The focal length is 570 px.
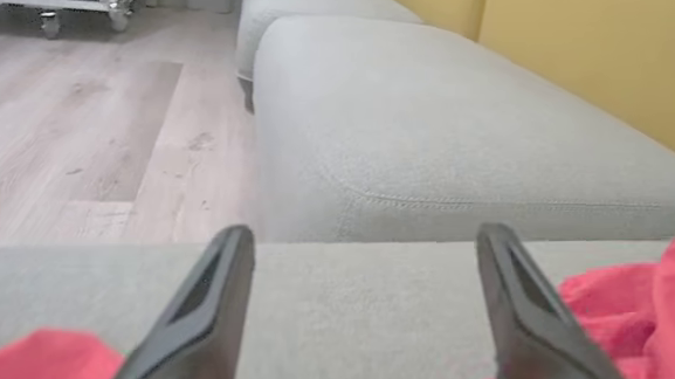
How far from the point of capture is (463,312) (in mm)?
330

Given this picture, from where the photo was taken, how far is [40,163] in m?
1.298

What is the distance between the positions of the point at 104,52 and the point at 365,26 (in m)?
1.340

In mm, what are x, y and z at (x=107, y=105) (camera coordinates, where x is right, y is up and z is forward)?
(-670, 244, 1694)

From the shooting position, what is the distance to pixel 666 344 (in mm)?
225

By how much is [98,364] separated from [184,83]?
1851mm

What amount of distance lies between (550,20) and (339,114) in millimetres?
736

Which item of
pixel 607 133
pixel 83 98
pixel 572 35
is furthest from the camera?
pixel 83 98

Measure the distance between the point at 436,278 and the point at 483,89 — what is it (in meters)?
0.577

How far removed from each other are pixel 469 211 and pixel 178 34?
7.774 feet

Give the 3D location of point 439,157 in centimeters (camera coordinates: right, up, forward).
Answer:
(11.4, 3.6, 63.4)

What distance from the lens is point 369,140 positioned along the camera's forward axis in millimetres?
664

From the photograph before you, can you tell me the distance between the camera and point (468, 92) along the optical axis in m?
0.848

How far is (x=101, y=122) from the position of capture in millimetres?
1568

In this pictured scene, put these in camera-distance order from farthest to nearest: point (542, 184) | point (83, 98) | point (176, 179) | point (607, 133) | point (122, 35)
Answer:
1. point (122, 35)
2. point (83, 98)
3. point (176, 179)
4. point (607, 133)
5. point (542, 184)

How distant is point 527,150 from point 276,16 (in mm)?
1101

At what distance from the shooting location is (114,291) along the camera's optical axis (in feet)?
1.075

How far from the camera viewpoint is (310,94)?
851mm

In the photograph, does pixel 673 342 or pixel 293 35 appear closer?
pixel 673 342

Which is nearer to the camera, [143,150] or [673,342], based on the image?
[673,342]

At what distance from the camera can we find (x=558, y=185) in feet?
2.067

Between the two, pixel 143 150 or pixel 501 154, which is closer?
pixel 501 154

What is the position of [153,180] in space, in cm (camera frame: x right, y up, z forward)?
(-40.6, 1.9, 128.6)
